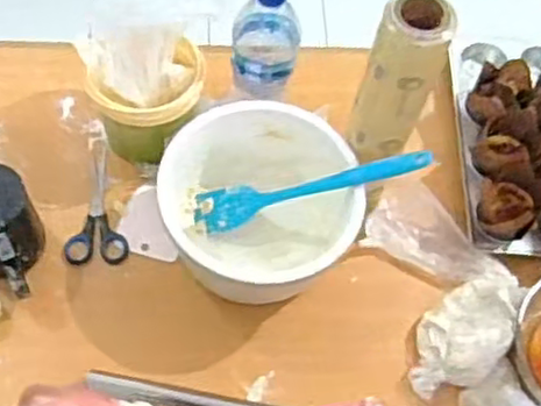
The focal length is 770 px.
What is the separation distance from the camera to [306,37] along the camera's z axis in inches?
84.24

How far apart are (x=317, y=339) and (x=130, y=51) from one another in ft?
1.215

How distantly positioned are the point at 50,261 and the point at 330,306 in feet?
1.046

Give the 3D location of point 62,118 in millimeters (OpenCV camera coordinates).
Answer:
(-262, -106, 956)

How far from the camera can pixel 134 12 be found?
79.50 inches

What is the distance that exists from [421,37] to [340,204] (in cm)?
26.3

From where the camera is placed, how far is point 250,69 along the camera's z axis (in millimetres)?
859

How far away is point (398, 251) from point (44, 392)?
1.972 ft

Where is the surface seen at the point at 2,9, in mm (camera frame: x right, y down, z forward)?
(-698, -502, 1972)

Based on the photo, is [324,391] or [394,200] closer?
[324,391]

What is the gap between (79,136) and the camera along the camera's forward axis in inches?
37.12

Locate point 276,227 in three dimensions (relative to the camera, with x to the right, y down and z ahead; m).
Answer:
(0.005, 0.028, 0.885)

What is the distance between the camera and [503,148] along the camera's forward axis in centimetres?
94.5

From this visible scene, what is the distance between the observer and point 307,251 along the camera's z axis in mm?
855

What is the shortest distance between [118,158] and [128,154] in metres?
0.015

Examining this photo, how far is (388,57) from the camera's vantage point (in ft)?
2.283

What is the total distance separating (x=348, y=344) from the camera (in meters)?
0.855

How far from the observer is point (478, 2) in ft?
7.504

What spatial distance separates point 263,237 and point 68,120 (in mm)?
296

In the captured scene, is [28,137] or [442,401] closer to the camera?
[442,401]

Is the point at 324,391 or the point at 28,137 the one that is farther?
the point at 28,137
